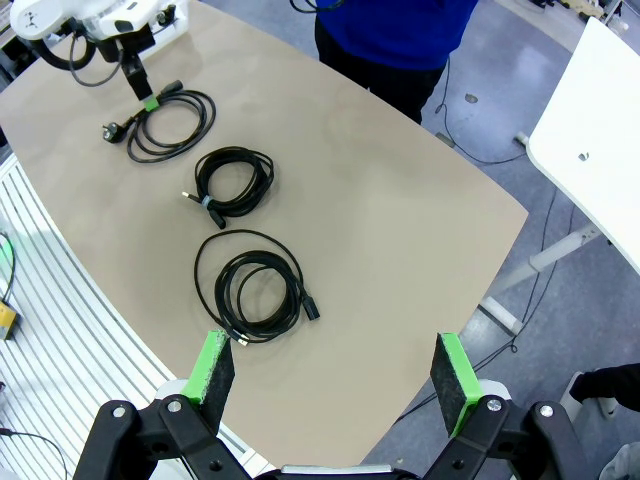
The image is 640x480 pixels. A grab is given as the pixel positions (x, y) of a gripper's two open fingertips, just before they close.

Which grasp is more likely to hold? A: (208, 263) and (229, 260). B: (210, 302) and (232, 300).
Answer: B

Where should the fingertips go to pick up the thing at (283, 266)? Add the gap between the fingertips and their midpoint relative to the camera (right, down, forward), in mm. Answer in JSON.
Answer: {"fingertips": [[276, 288], [304, 275]], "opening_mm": 46, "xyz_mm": [-44, 50, 523]}

